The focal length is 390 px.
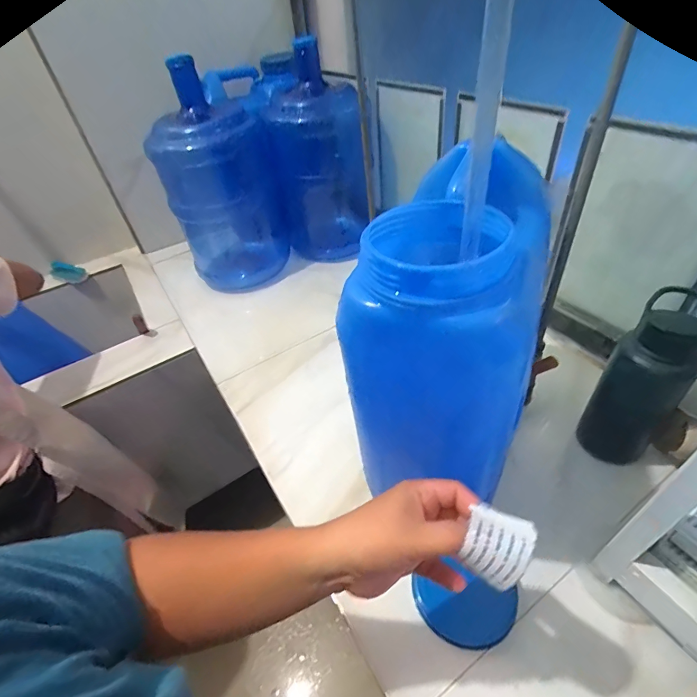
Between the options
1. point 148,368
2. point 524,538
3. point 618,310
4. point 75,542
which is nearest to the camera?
point 524,538

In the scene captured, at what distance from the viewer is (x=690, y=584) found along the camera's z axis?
1.345 feet

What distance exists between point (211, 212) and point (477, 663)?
0.976 meters

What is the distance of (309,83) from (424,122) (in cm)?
33.6

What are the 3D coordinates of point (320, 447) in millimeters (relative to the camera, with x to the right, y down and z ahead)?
(-47, 165, 657)

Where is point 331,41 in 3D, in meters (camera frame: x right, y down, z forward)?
(-0.048, -0.877, 1.128)

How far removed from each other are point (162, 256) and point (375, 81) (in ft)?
2.571

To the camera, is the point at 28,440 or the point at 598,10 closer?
the point at 598,10

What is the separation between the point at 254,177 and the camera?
880 millimetres

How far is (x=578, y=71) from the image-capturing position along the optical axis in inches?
21.95

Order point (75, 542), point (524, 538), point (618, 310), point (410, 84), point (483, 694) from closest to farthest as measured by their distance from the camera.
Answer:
point (524, 538) < point (75, 542) < point (483, 694) < point (618, 310) < point (410, 84)

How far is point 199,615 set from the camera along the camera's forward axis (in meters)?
0.321

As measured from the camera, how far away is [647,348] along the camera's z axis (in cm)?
47.8

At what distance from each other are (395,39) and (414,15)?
63 millimetres

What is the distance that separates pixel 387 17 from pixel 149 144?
1.912ft

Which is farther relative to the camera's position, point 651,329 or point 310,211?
point 310,211

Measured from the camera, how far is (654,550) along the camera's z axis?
43.4cm

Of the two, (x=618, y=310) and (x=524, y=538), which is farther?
(x=618, y=310)

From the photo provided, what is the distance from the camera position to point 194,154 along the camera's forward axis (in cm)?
83.8

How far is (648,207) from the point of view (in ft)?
1.877

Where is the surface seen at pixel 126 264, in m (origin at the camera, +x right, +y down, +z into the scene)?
(-0.693, -0.264, 1.233)

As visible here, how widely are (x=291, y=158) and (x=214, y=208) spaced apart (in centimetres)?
21.7

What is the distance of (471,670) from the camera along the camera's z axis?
43.6 centimetres
